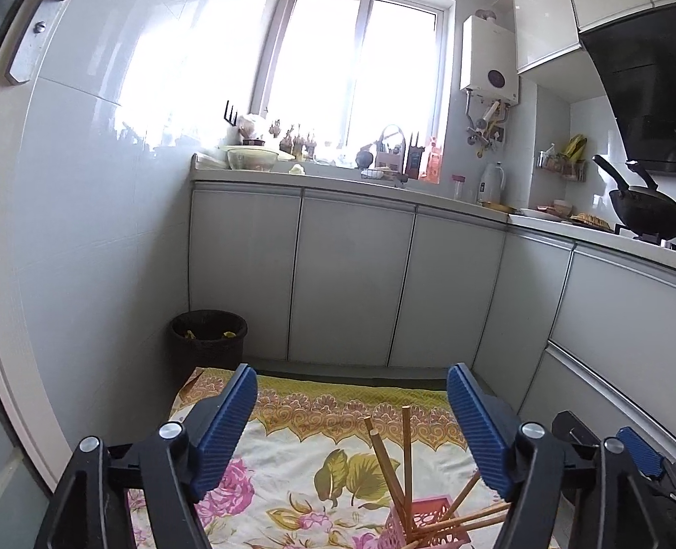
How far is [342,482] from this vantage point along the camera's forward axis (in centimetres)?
39.5

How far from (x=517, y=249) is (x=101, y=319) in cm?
130.7

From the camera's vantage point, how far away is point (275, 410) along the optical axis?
1.748 feet

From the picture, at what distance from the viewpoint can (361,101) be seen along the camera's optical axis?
156.4cm

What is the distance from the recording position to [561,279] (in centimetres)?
77.8

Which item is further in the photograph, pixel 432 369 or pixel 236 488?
pixel 432 369

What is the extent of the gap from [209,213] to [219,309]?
35.2cm

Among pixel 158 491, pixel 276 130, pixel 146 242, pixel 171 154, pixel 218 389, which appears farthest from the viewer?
pixel 276 130

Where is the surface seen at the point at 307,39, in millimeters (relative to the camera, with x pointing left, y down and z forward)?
(204, -1418, 1460)

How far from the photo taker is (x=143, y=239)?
692mm

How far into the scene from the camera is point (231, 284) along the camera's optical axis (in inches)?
42.26

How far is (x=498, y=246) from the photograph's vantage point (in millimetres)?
1118

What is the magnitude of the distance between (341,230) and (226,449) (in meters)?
1.006

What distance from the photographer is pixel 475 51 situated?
124.4 cm

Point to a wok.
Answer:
[647,209]

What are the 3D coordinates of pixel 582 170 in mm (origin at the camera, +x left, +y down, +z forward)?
(-1235, -554, 1142)

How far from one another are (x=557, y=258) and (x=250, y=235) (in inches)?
40.58

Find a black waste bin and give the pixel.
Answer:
[208, 340]

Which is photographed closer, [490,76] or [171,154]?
[171,154]
